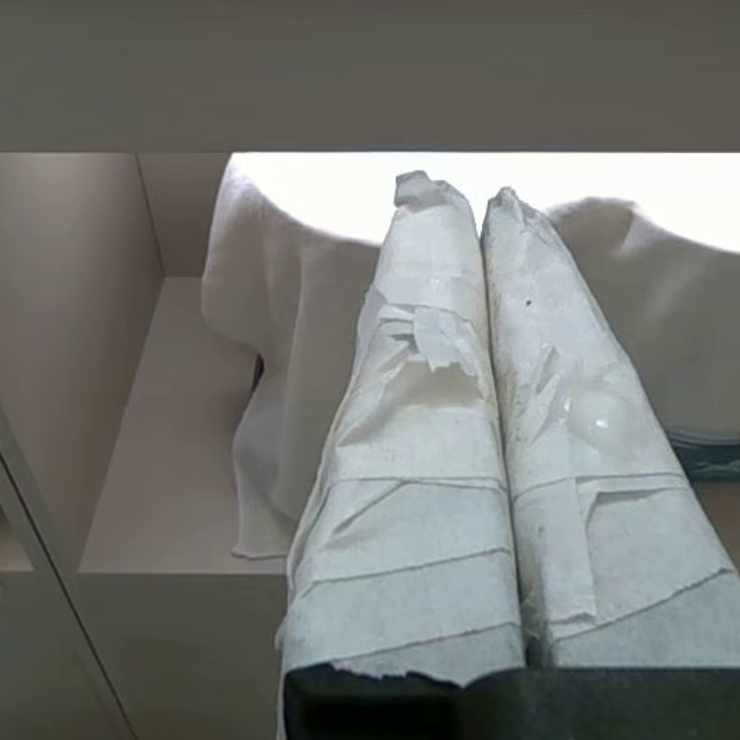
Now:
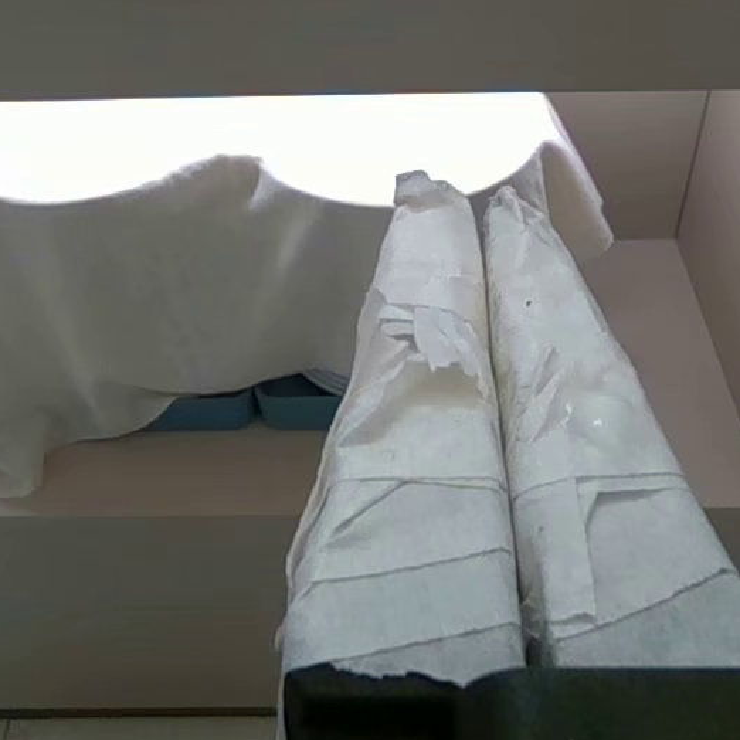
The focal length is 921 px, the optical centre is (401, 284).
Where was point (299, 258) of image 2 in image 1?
[677, 310]
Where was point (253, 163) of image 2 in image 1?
[625, 208]
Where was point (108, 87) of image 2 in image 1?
[628, 141]
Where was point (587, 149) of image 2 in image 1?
out of view
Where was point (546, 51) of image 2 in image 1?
out of view
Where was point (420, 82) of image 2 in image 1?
out of view
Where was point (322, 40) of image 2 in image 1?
out of view
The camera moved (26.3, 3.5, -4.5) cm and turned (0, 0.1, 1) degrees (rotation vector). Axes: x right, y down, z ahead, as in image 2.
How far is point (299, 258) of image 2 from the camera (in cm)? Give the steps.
In image 1: (677, 310)
Lens distortion: small
Corrected for the turn = (677, 310) rotated by (0, -0.1, -1) degrees = (676, 305)
Disparity in x = 676 - 299 = 377 px
Pixels from centre = 676 - 401 = 275 px
Depth = (focal length * move right - pixels from centre * move ahead) / disparity = (921 * 26.3 - 275 * (-4.5)) / 377 = (24222.3 - (-1237.5)) / 377 = 25459.8 / 377 = 67.5 cm
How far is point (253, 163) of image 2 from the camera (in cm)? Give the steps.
In image 1: (625, 208)
Lens distortion: small
Corrected for the turn = (625, 208) rotated by (0, -0.1, -1) degrees = (622, 204)
Disparity in x = 622 - 253 = 369 px
Pixels from centre = 622 - 401 = 221 px
Depth = (focal length * move right - pixels from centre * move ahead) / disparity = (921 * 26.3 - 221 * (-4.5)) / 369 = (24222.3 - (-994.5)) / 369 = 25216.8 / 369 = 68.3 cm
